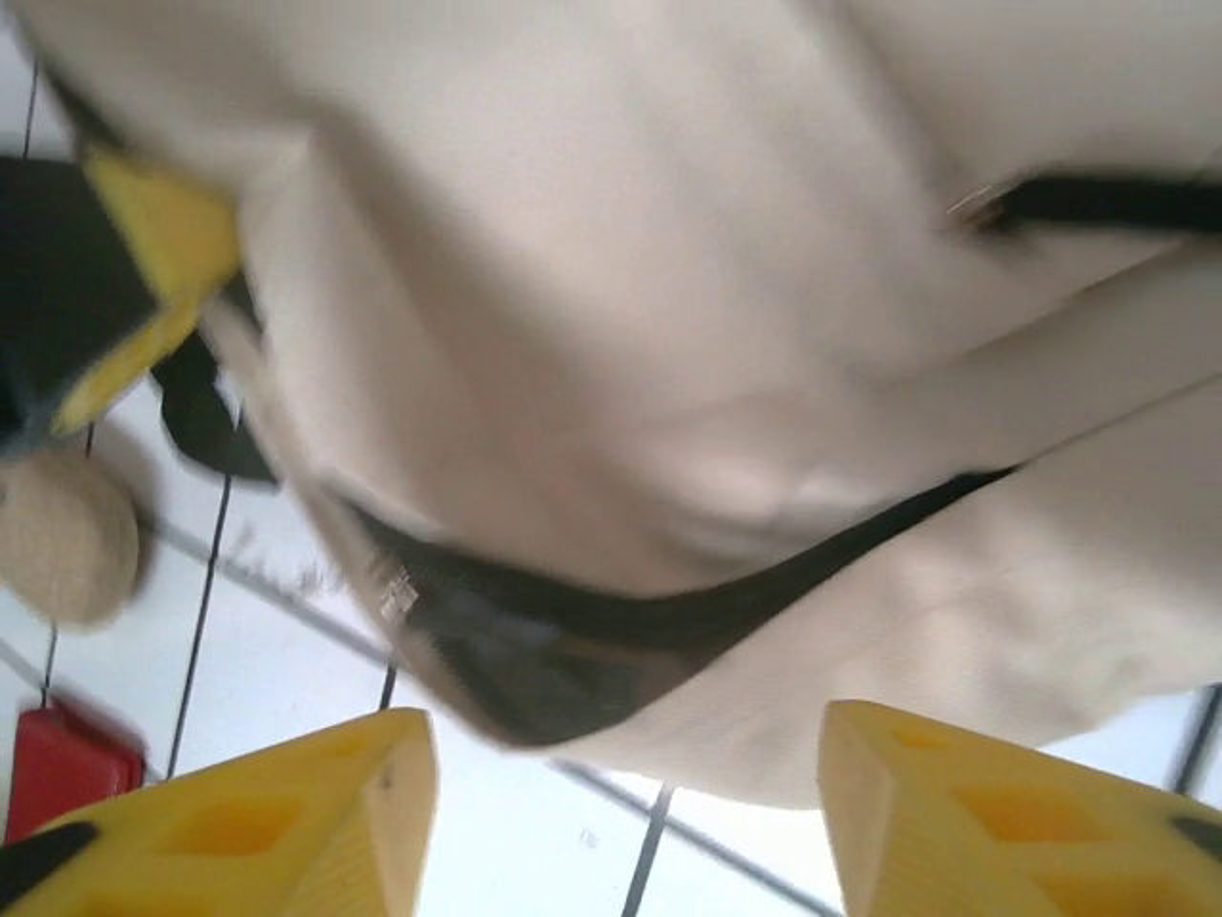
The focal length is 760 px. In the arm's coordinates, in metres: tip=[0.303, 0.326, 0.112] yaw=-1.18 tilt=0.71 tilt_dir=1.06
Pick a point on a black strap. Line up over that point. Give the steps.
Black strap: at (1096, 199)
Spot straight below the gripper: (776, 660)
Offset right in the image ≈ 0.060 m
Offset up in the image ≈ 0.089 m
Image right, in the arm's axes = (cos(yaw), sin(yaw)) = (cos(-1.18), sin(-1.18)) = (0.381, -0.925)
Image up, in the arm's axes = (-sin(yaw), cos(yaw)) = (0.925, 0.381)
Move = offset right × image right + offset up × image up = 0.060 × (0.381, -0.925) + 0.089 × (0.925, 0.381) = (0.105, -0.022) m
Target = tip + move = (0.303, 0.326) + (0.105, -0.022) = (0.408, 0.304) m
Distance to move = √(0.105² + (-0.022)²) = 0.107 m
Lined up to begin with (within 0.02 m)? 0.107 ≥ 0.02, so no
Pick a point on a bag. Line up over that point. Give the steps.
Bag: at (690, 438)
Spot straight below the gripper: (776, 660)
Offset right in the image ≈ -0.024 m
Offset up in the image ≈ 0.048 m
Image right, in the arm's axes = (cos(yaw), sin(yaw)) = (cos(-1.18), sin(-1.18)) = (0.381, -0.925)
Image up, in the arm's axes = (-sin(yaw), cos(yaw)) = (0.925, 0.381)
Move = offset right × image right + offset up × image up = -0.024 × (0.381, -0.925) + 0.048 × (0.925, 0.381) = (0.035, 0.040) m
Target = tip + move = (0.303, 0.326) + (0.035, 0.040) = (0.338, 0.366) m
Distance to move = √(0.035² + 0.040²) = 0.053 m
Lined up to begin with (within 0.02 m)? 0.053 ≥ 0.02, so no
